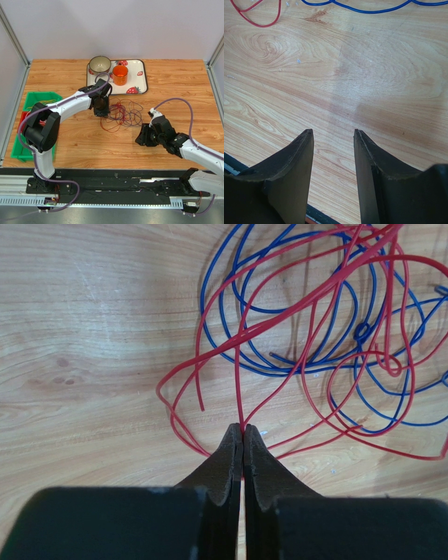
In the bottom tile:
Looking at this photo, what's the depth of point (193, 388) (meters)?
It's 0.182m away.
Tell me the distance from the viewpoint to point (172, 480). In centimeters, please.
21.4cm.
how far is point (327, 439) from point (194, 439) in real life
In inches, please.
The distance is about 3.9in.
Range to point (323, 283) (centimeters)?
Depth: 15.2cm.
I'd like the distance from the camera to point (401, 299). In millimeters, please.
Approximately 177mm.
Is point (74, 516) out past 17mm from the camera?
Yes.
